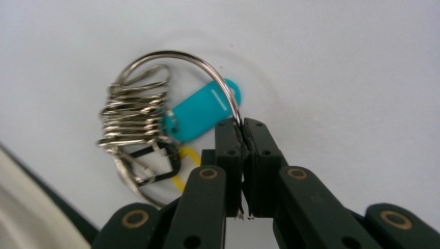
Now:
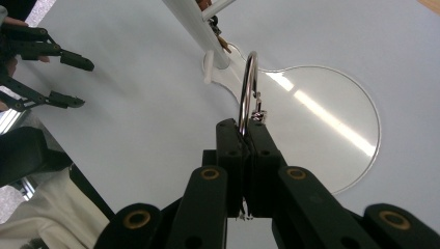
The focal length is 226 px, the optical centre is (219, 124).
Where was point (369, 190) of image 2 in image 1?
out of view
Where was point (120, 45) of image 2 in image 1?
out of view
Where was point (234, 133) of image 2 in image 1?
on the gripper
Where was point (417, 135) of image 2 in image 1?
out of view
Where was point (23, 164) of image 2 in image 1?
out of view
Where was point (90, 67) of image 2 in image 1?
out of view
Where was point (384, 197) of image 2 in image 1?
out of view
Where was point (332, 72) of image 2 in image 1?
out of view
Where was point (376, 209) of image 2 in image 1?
on the gripper
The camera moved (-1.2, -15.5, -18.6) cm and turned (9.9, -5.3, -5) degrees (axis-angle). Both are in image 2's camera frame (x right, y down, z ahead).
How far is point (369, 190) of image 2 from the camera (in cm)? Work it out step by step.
Match in image 1: out of view, so can't triangulate
Depth ≈ 27.9 cm
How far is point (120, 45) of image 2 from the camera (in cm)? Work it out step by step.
Match in image 1: out of view, so can't triangulate
Depth ≈ 36.5 cm
